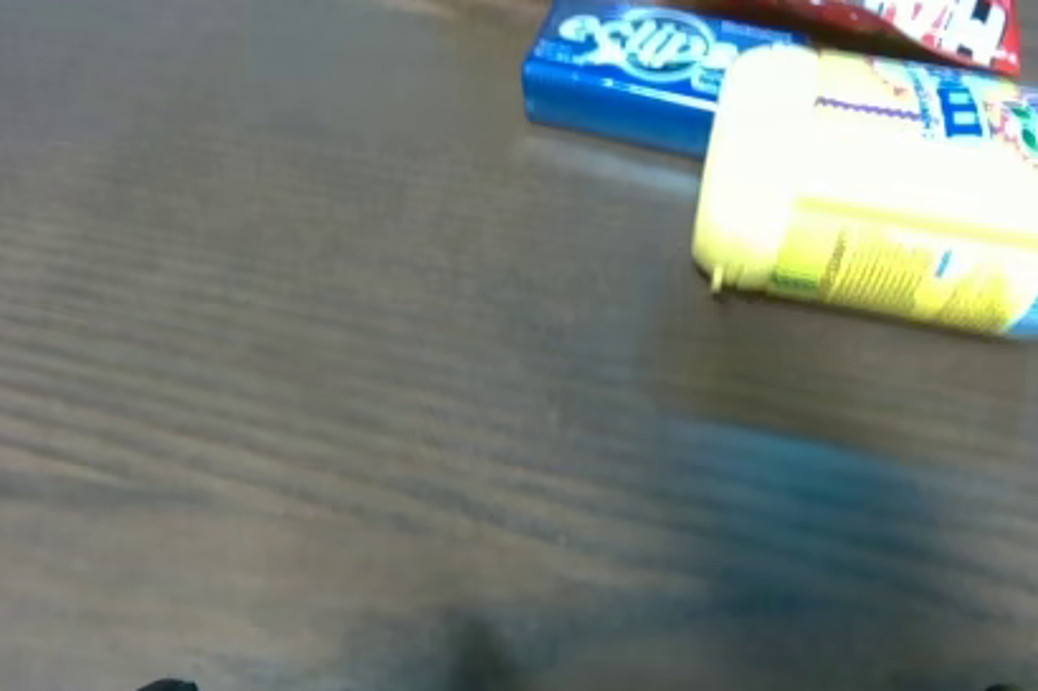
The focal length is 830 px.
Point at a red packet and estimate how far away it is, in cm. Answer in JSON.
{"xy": [948, 16], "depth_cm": 24.6}
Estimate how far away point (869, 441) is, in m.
0.20
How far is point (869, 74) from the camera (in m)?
0.18
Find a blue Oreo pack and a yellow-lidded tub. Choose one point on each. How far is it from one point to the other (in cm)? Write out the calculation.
Blue Oreo pack: at (629, 59), depth ≈ 23.0 cm
Yellow-lidded tub: at (925, 191), depth ≈ 17.4 cm
Gap in the image plane ≈ 8.0 cm
Depth gap = 23.0 − 17.4 = 5.6 cm
Distance = √(gap in the image plane² + depth gap²) = √(8.0² + 5.6²) = 9.8 cm
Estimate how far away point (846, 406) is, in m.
0.20
